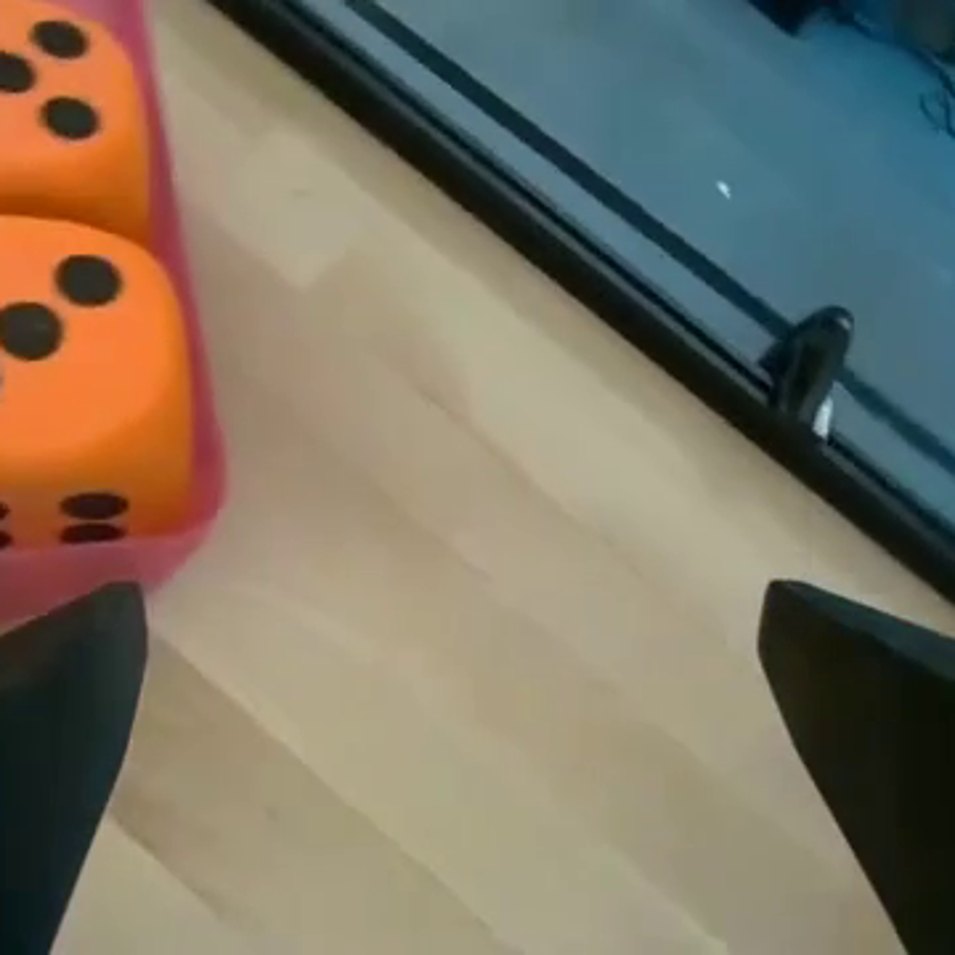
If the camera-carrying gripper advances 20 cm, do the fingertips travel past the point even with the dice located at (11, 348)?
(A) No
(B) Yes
B

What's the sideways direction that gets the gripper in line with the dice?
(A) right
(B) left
B

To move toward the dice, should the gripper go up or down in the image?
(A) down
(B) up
B

